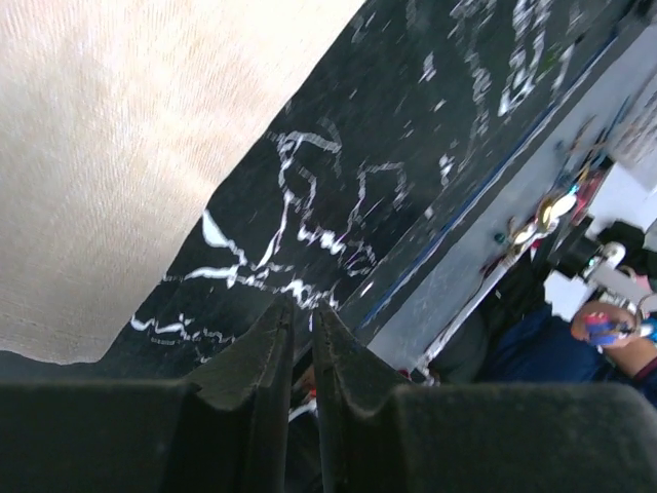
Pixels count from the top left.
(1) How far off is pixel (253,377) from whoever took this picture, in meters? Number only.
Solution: 0.079
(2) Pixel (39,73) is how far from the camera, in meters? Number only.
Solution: 0.093
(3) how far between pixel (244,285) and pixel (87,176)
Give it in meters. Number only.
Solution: 0.109
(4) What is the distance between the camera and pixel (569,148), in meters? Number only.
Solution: 0.580
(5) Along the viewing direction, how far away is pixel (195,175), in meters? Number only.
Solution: 0.146
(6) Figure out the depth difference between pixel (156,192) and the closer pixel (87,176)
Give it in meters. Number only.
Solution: 0.021
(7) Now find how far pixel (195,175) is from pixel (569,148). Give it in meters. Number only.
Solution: 0.568
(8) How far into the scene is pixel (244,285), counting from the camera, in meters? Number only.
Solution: 0.217
